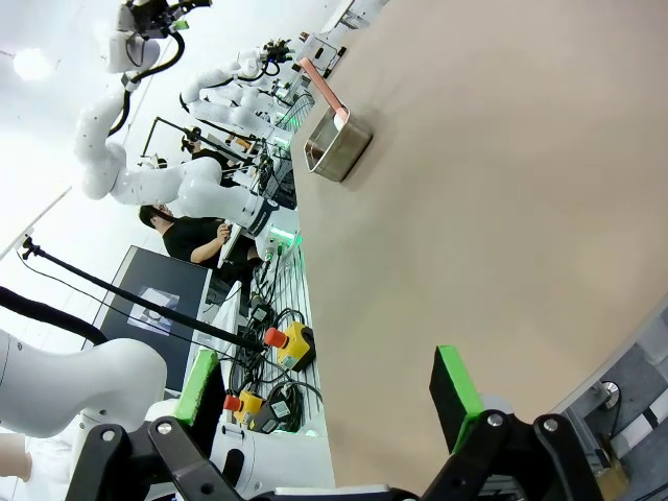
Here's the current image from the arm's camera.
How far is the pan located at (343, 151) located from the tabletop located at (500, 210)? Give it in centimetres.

About 35.9 cm apart.

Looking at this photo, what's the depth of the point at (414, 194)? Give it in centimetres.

About 42.7 cm.

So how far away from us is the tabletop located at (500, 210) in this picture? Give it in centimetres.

Its depth is about 29.9 cm.

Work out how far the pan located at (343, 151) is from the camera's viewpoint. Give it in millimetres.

608 mm from the camera.

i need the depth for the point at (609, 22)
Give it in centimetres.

Depth: 23.8 cm.

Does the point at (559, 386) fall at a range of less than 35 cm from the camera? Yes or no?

yes

